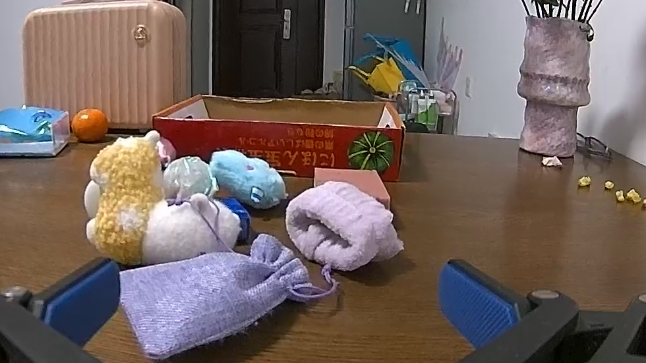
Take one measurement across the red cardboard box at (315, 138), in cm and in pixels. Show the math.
True size ≈ 31.4 cm
Endpoints: (158, 131), (403, 142)
Size in pixels = √((403 − 158)² + (142 − 131)²) = 245 px
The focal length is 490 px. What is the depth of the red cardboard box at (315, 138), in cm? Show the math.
Distance from the camera = focal length × true size ÷ size in pixels = 490 × 31.4 ÷ 245 = 62.8 cm
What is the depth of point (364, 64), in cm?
314.5
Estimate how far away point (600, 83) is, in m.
0.90
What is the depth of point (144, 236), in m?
0.36
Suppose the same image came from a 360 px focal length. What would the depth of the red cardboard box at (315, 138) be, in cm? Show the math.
Distance from the camera = focal length × true size ÷ size in pixels = 360 × 31.4 ÷ 245 = 46.1 cm
